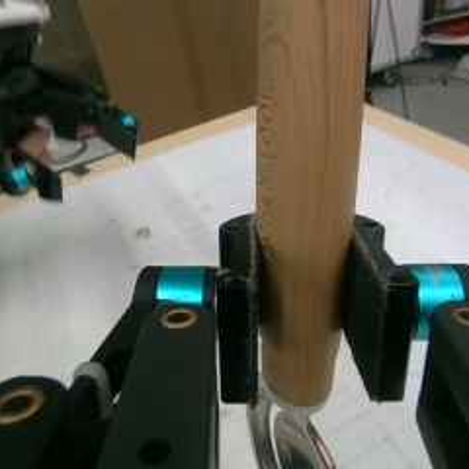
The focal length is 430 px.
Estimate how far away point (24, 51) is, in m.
0.317
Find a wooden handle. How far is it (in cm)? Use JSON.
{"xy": [313, 32], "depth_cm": 7.6}
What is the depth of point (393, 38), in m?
2.263
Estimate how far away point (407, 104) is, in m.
2.186
